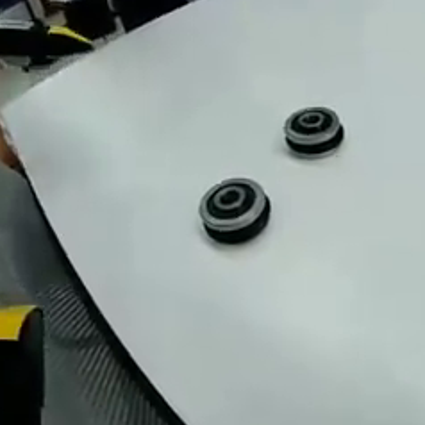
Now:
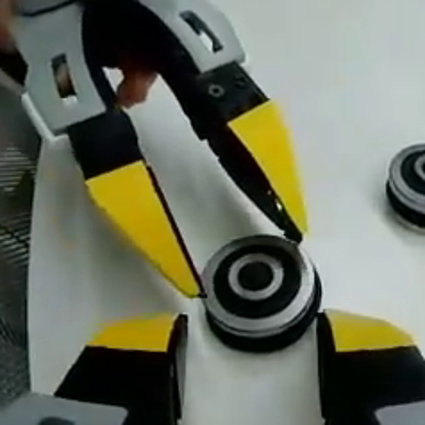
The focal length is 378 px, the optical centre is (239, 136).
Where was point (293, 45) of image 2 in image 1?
[197, 78]
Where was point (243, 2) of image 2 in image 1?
[146, 56]
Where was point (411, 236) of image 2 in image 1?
[310, 161]
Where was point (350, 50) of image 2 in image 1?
[239, 70]
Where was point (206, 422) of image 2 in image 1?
[234, 288]
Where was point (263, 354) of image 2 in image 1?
[249, 242]
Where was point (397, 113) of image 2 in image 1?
[281, 100]
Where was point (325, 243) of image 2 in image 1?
[260, 180]
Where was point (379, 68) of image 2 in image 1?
[262, 76]
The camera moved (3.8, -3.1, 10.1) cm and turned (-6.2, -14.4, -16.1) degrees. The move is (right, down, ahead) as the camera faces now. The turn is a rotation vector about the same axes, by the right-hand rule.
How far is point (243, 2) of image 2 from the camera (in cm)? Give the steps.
Same point in image 1: (146, 56)
Lens distortion: too large to triangulate
Estimated depth ≈ 43.9 cm
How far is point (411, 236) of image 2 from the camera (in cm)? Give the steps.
Same point in image 1: (310, 161)
Lens distortion: too large to triangulate
Estimated depth ≈ 14.7 cm
